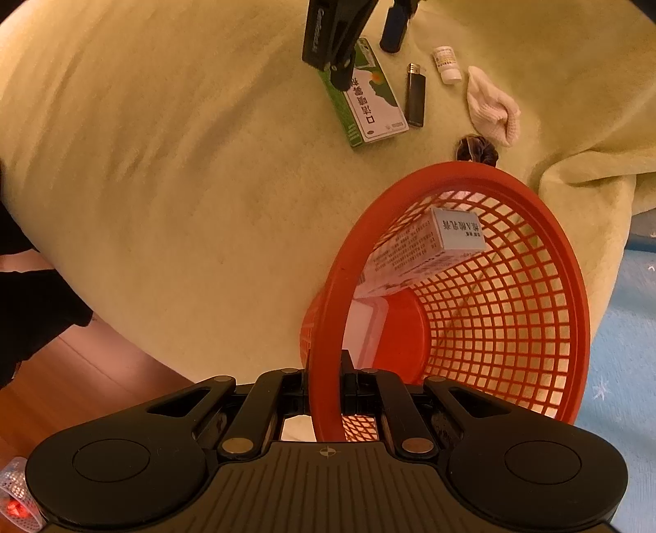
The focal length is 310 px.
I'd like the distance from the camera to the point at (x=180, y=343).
roughly 261 mm

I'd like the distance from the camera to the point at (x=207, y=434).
roughly 63 mm

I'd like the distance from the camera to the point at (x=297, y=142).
roughly 258 mm

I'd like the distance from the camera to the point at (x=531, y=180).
roughly 314 mm

